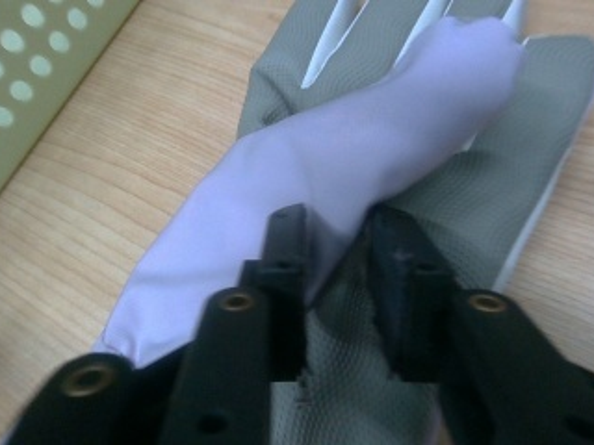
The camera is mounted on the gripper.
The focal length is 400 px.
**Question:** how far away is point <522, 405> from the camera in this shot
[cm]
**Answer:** ~4.8 centimetres.

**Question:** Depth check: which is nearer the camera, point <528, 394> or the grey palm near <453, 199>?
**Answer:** Point <528, 394>.

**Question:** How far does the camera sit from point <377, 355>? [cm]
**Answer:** ~9.1 centimetres.

